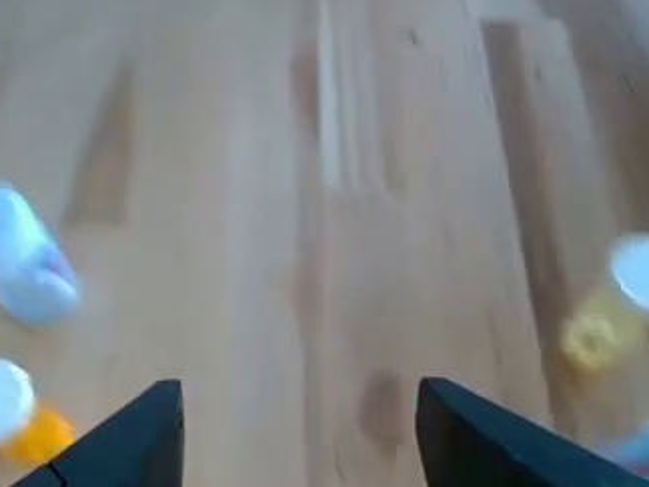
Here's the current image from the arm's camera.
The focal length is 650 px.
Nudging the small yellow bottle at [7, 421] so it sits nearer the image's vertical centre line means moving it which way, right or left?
Right

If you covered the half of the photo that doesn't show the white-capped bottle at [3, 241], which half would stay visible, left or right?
Left

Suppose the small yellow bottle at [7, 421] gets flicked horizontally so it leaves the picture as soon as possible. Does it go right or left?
Left

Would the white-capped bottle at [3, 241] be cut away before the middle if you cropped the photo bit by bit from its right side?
No

